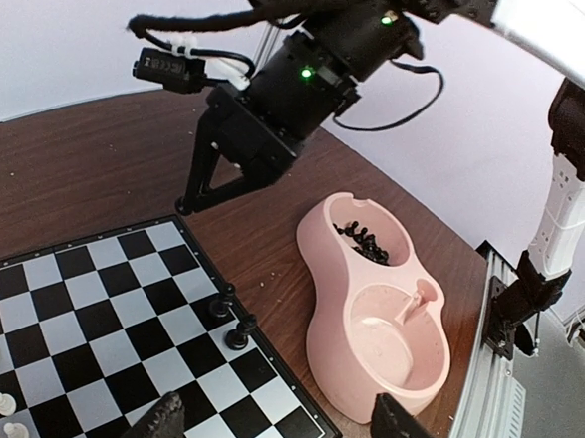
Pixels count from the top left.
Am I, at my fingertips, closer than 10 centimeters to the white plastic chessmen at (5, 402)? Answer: no
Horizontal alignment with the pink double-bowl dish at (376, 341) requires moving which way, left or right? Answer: Right.
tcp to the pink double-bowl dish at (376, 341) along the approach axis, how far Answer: Close to 20.4 centimeters.
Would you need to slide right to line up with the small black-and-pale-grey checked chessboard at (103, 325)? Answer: no
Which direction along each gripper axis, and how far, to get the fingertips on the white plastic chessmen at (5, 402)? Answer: The gripper should go 18.5 centimeters left, 8.1 centimeters down and 3.3 centimeters forward.
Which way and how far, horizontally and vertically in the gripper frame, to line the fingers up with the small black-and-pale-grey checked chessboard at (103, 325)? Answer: Move 14.0 centimeters left and 7.5 centimeters down.
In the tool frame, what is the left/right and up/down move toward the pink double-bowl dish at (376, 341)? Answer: The in-plane displacement from the gripper axis to the pink double-bowl dish at (376, 341) amounts to 10.6 centimeters right and 15.7 centimeters down.
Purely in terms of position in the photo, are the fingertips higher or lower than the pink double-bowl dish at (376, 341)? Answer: The fingertips are lower in the photo.
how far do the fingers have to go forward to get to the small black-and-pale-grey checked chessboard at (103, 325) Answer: 12.4 centimeters.
